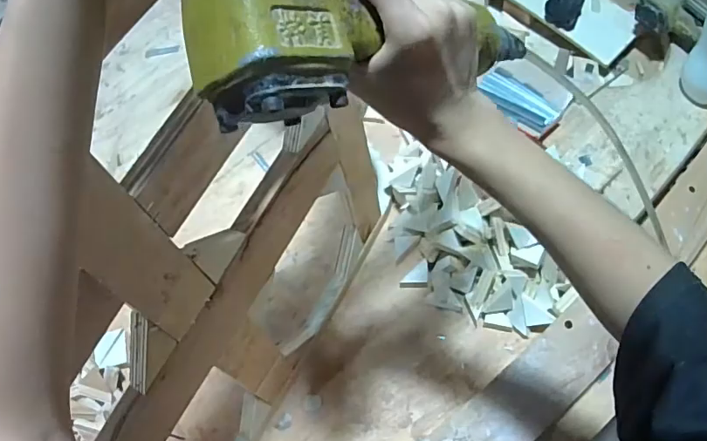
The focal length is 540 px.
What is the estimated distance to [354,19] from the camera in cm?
25.3

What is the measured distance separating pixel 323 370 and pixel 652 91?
2.044 ft

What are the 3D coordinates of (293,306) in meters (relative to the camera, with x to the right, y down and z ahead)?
(-0.077, 0.111, 0.682)

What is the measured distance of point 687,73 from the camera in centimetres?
66.5

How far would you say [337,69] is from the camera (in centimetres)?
22.6

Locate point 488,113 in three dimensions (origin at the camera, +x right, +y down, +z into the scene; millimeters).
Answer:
(78, -61, 297)

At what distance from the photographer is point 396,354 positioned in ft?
2.10

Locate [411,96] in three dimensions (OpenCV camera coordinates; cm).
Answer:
(3.3, -6.6, 28.1)

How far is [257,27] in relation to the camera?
198 millimetres

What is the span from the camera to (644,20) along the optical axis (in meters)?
0.73

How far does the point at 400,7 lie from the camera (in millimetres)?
245

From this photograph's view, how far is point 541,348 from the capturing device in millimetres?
566

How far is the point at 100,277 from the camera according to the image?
0.29 meters
